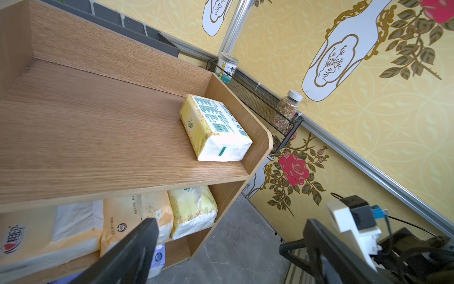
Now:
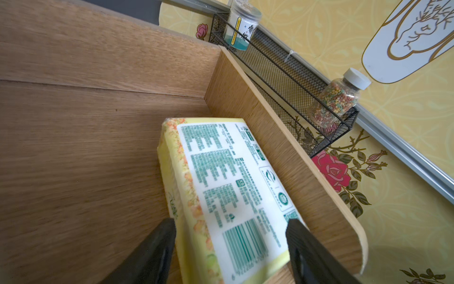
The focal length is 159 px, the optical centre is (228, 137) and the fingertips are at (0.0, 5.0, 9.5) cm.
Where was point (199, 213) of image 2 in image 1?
[203, 117]
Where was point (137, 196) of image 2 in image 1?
[171, 126]
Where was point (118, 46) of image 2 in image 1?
[162, 67]
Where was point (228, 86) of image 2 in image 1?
[216, 90]
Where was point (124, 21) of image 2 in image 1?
[168, 56]
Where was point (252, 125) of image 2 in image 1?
[227, 105]
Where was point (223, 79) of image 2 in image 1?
[213, 88]
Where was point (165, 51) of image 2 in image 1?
[183, 71]
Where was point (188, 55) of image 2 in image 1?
[195, 75]
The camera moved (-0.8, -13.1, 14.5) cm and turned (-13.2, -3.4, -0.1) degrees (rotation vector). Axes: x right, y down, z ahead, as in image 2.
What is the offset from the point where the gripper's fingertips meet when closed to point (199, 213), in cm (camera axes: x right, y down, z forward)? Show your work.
In image 1: (203, 117)
Lens distortion: small
With the camera's turn undone = (203, 117) rotated by (13.2, 3.4, 0.1) degrees = (212, 78)
Parallax in y = 78 − 213 = -135 px
Pixels from centre = 78 − 137 = -59 px
Depth = (focal length × move down − pixels from centre × move ahead) / parallax = (159 × (-13.1) − (-59) × 14.5) / (-135) = (-2082.9 − (-855.5)) / (-135) = -1227.4 / (-135) = 9.1 cm
Right of the camera ≈ -1.6 cm
Down from the camera ≈ 4.0 cm
From the fingertips = (right, down, depth) − fingertips = (-1.6, 4.0, 9.1) − (0.0, 5.0, 9.5) = (-1.6, -1.0, -0.4) cm
Is that point where the fingertips would close? maybe
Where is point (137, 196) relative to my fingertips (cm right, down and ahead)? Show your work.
In image 1: (171, 126)
Lens distortion: small
With the camera's turn undone = (171, 126) rotated by (13.2, 3.4, 0.1) degrees = (179, 88)
Parallax in y = 88 − 196 = -108 px
Pixels from centre = 88 − 137 = -49 px
Depth = (focal length × move down − pixels from centre × move ahead) / parallax = (159 × (-13.1) − (-49) × 14.5) / (-108) = (-2082.9 − (-710.5)) / (-108) = -1372.4 / (-108) = 12.7 cm
Right of the camera ≈ -7.3 cm
Down from the camera ≈ 4.4 cm
From the fingertips = (right, down, depth) − fingertips = (-7.3, 4.4, 12.7) − (0.0, 5.0, 9.5) = (-7.3, -0.6, 3.2) cm
Is that point where the fingertips would close? no
